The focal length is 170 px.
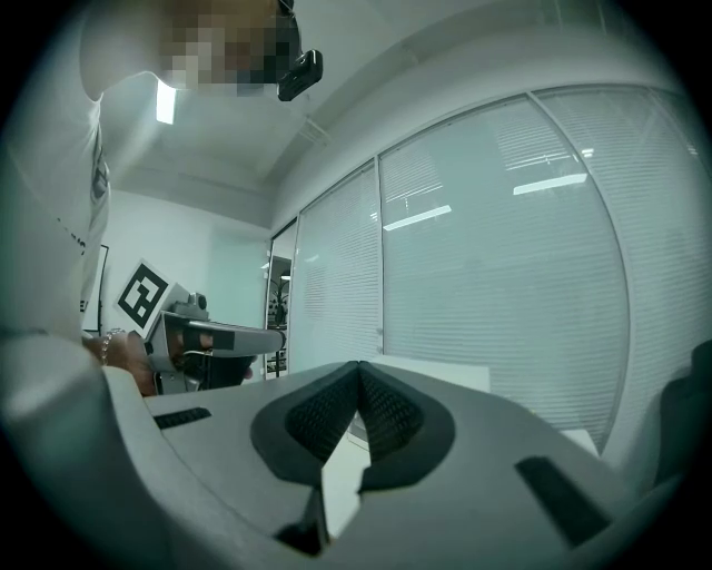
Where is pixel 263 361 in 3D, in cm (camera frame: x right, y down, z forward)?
(-129.6, 107.7, 202.2)

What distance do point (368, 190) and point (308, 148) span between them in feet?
5.79

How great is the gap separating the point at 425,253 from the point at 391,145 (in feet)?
2.73

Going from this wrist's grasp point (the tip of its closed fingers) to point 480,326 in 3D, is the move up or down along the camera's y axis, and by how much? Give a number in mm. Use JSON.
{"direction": "down", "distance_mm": 111}

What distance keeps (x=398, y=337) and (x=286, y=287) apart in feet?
6.75

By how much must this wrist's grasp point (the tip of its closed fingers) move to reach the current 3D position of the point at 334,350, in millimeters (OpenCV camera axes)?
(-144, 391, 960)

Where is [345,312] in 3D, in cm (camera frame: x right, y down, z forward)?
(-7.3, 18.3, 104.6)

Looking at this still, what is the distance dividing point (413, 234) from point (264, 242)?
2.25 metres

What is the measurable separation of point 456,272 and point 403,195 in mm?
527

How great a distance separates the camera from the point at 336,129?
1551mm

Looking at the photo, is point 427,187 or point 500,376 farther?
point 427,187

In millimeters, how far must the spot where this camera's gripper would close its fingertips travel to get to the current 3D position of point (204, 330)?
148

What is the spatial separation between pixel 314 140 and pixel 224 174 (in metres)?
1.55

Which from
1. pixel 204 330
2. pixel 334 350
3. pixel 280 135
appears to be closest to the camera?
pixel 204 330

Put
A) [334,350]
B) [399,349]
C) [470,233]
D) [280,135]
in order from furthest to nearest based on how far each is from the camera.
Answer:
[280,135]
[334,350]
[399,349]
[470,233]

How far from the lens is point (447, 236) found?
67.3 cm

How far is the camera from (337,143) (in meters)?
1.46

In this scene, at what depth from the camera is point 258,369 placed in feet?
6.41

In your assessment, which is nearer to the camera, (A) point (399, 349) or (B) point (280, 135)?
(A) point (399, 349)

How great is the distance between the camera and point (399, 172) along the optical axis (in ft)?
2.94

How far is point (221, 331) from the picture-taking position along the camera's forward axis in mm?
140

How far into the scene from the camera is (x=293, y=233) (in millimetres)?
2004

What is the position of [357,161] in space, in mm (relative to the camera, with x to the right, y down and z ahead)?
(5, -975, 1180)

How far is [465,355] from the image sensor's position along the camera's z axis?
55.8 centimetres

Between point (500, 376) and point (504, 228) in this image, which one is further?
point (504, 228)

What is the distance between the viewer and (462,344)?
575mm

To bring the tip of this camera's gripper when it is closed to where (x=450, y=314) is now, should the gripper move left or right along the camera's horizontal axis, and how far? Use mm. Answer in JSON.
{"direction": "right", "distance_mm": 386}
